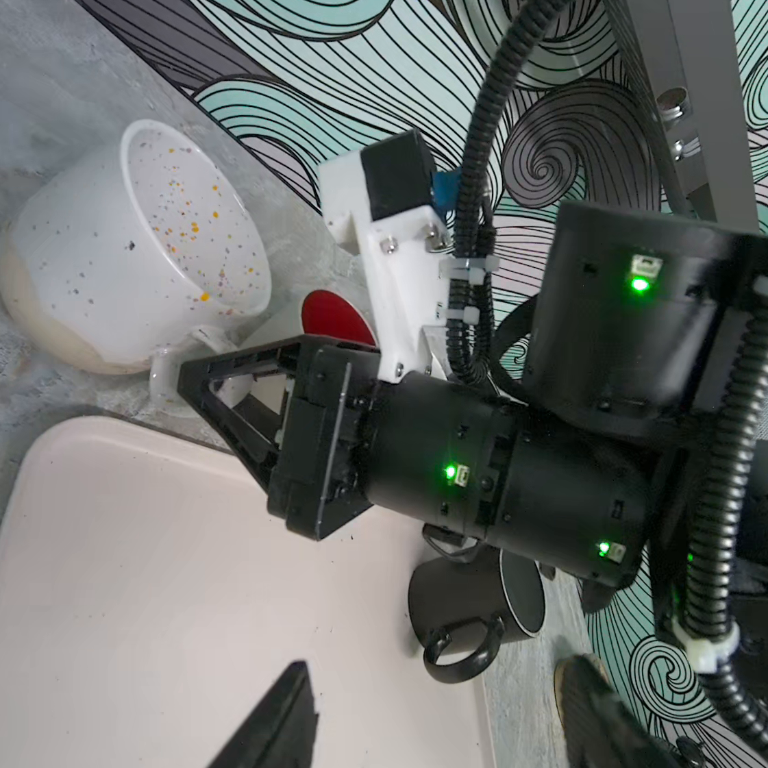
(1) Between the white mug at x=128, y=255 and the matte black ceramic mug at x=475, y=603, which object is the farther one from the gripper's fingertips?
Solution: the matte black ceramic mug
(2) Assuming the handle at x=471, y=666 does not move, does the gripper need to slide leftward to line up with it?
Solution: no
(3) The white mug at x=128, y=255 doesn't move, so does the handle have to travel farther from the camera or closer to the camera to get to it?
Solution: closer
(4) in the photo, does the white mug at x=128, y=255 have to go down or up to get to the handle?
Solution: down
